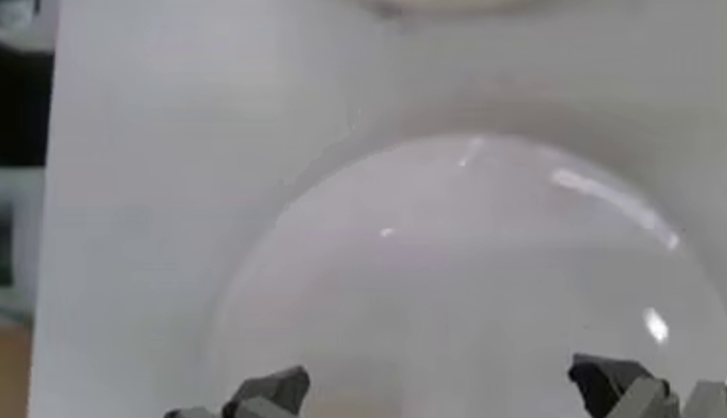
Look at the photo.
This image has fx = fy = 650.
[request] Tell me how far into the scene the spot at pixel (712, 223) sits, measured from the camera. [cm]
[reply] 40.9
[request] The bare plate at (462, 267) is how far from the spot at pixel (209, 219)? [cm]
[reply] 16.0
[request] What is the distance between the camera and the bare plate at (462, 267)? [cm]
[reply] 40.1
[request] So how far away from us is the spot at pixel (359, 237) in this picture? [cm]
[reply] 39.6
